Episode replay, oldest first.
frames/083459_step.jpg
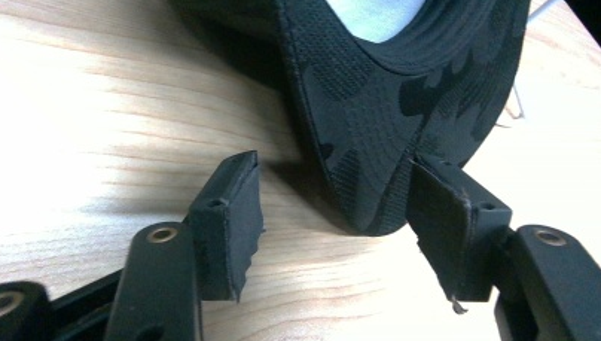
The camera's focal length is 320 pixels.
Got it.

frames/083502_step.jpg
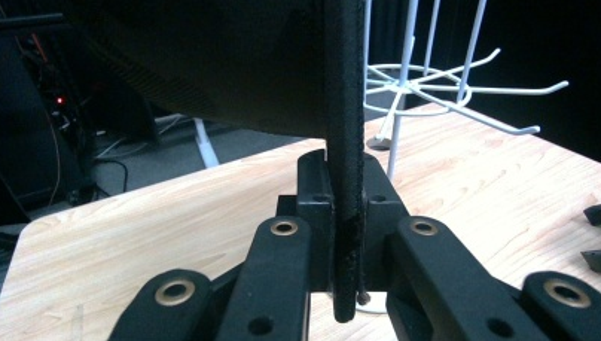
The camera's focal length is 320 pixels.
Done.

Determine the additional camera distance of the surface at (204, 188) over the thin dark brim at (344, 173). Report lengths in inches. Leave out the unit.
16.5
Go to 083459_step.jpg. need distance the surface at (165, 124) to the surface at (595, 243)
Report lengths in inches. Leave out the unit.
11.6
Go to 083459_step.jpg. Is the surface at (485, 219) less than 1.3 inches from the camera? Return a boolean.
false
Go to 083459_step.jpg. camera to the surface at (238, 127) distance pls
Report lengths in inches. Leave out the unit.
5.6
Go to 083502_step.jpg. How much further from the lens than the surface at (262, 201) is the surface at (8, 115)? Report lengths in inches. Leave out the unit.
28.2
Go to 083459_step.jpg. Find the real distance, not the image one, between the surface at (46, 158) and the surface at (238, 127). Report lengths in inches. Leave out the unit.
2.7
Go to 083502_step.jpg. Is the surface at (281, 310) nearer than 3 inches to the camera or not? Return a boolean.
true
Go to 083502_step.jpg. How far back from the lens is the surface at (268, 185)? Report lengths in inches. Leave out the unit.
19.4
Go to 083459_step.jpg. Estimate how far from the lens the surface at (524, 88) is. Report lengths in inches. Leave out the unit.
11.8
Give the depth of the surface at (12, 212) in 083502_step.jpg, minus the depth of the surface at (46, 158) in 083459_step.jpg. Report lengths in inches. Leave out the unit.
45.1
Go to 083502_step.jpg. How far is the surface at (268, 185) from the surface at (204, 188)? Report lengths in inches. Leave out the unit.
3.9
